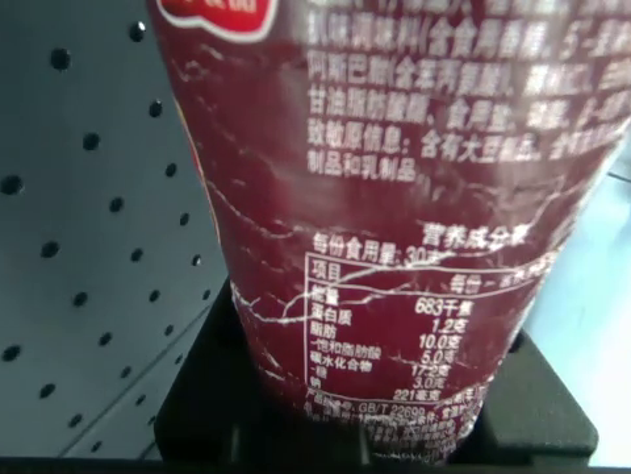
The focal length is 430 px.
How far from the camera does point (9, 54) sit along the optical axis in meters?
0.097

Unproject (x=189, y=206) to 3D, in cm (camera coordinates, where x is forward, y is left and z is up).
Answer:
(17.4, 5.1, 1.3)

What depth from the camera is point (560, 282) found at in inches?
12.45

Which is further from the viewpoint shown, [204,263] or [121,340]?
[204,263]

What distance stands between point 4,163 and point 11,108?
14 mm

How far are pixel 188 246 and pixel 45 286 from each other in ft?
0.202

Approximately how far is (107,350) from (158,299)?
0.090ft

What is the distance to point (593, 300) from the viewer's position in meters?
0.304

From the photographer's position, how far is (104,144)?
128 millimetres

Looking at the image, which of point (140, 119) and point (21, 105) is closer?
point (21, 105)

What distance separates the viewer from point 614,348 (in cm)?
27.7

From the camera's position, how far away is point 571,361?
0.268 metres

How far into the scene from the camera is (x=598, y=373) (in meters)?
0.263

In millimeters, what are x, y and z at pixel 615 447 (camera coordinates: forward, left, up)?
(231, -164, -115)

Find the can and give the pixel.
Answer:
[421,198]

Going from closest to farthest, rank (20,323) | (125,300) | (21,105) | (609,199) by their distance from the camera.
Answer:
(21,105) < (20,323) < (125,300) < (609,199)

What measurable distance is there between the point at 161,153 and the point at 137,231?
2.9 centimetres

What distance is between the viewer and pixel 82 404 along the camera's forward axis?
0.536 feet
